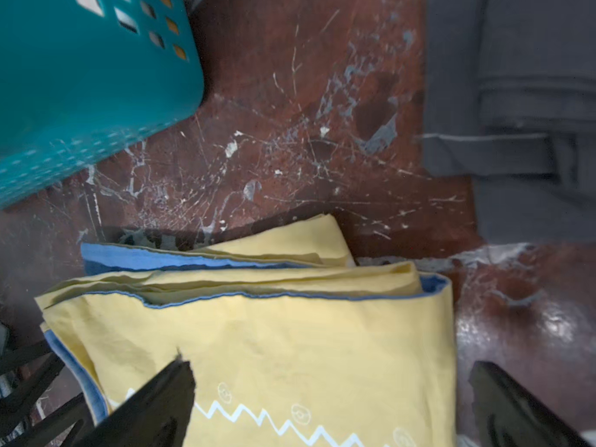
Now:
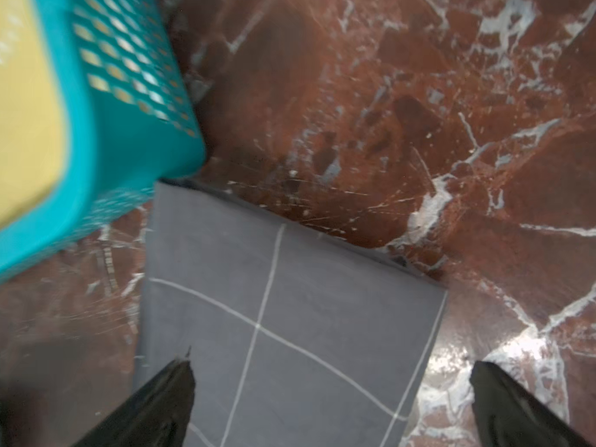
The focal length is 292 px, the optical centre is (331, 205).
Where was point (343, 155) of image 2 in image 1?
[403, 114]
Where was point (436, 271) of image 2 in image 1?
[522, 310]
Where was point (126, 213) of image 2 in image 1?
[113, 155]
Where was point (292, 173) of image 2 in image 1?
[323, 132]
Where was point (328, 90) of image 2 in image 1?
[394, 1]
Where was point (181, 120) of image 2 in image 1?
[164, 33]
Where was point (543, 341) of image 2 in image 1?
out of view
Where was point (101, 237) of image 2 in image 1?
[88, 180]
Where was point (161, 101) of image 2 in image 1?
out of view
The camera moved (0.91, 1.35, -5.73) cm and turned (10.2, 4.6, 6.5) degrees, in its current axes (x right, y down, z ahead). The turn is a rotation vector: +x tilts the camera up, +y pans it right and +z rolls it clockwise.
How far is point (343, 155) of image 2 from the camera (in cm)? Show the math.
Same point in image 1: (403, 114)
Lens distortion: small, but non-square pixels can throw off triangulation
Depth ≈ 17.9 cm
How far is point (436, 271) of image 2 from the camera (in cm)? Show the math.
Same point in image 1: (522, 310)
Lens distortion: small, but non-square pixels can throw off triangulation
Depth ≈ 16.6 cm
